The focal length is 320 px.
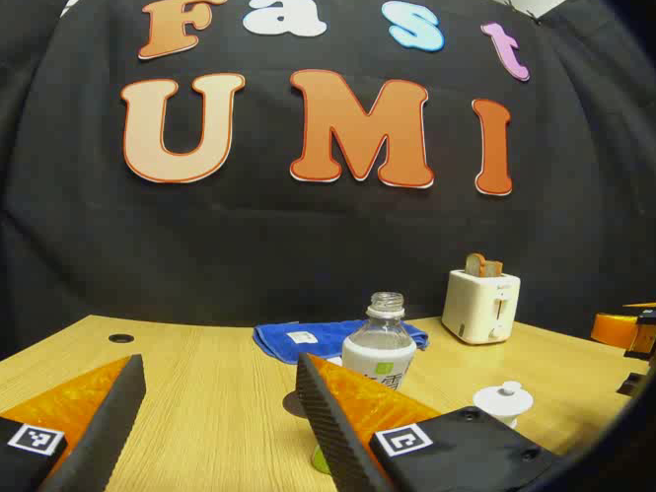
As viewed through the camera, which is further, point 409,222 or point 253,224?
point 409,222

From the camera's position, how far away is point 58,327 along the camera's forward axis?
602mm

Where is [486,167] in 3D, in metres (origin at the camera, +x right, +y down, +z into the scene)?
(0.505, -0.246, 0.851)

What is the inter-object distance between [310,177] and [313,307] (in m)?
0.358

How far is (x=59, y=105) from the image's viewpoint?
1.775 ft

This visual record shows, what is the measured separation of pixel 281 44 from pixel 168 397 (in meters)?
0.934

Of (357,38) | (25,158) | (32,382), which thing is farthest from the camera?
(357,38)

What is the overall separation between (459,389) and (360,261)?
440 millimetres

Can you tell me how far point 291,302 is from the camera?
30.24 inches

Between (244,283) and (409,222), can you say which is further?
(409,222)

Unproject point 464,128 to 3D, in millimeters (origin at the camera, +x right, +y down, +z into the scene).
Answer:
(430, -362, 814)

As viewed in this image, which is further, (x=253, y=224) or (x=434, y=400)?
(x=253, y=224)

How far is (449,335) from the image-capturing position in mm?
746

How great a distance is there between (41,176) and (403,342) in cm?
89.9

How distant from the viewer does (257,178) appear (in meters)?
0.703

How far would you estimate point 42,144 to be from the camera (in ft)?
1.762

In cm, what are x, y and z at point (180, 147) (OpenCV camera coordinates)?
(-34.2, -27.1, 65.7)

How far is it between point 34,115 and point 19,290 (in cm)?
58.0

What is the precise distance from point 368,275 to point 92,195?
2.441ft

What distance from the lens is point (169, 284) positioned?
68.8 cm

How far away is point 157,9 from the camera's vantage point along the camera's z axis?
23.76 inches

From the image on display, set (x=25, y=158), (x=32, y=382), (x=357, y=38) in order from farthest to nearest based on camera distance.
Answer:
(x=357, y=38), (x=25, y=158), (x=32, y=382)

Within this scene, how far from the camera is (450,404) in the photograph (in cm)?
41.1
